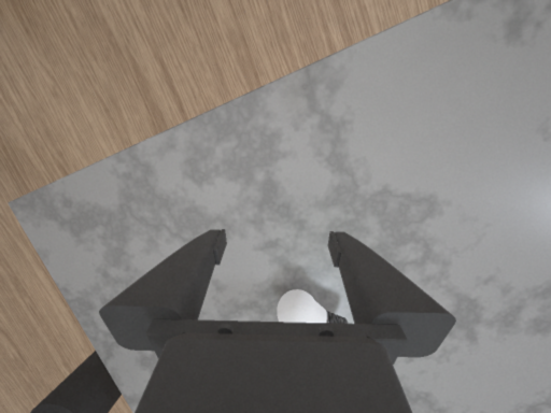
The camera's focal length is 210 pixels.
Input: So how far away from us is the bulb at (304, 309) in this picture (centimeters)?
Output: 21.7 centimetres
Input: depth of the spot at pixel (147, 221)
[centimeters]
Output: 25.3 centimetres
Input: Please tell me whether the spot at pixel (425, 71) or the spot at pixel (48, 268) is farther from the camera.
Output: the spot at pixel (48, 268)
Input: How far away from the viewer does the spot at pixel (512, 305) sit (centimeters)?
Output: 24.0 centimetres
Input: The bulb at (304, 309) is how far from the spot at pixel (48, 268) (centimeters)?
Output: 32.9 centimetres
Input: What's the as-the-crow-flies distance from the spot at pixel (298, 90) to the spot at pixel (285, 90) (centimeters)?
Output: 1.3 centimetres
